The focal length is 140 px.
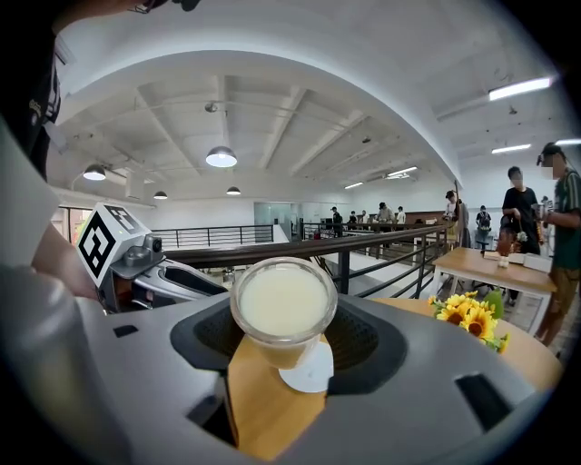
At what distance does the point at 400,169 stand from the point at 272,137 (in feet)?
15.740

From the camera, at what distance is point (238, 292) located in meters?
0.067

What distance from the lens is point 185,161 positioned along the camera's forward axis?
376.5cm

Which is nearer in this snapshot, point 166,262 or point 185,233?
point 166,262

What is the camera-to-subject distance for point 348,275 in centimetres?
75.0

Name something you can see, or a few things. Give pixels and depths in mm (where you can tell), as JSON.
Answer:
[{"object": "cup", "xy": [283, 310], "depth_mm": 64}, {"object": "dish", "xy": [310, 371]}]

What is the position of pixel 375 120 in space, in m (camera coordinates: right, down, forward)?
(1.969, -2.457, 2.313)

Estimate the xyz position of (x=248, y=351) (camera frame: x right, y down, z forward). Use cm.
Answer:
(-11.0, 33.9, 29.4)

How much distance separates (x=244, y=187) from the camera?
560.6cm

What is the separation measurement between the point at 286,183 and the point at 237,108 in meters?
3.824

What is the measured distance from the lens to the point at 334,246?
0.710 metres

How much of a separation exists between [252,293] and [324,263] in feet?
14.746

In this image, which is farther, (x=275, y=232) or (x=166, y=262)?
(x=275, y=232)

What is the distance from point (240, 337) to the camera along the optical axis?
0.243 ft

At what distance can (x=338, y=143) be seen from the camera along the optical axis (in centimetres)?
351.5

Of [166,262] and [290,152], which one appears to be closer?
[166,262]

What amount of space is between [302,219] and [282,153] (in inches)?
112.99

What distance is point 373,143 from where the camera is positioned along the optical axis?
324.1cm
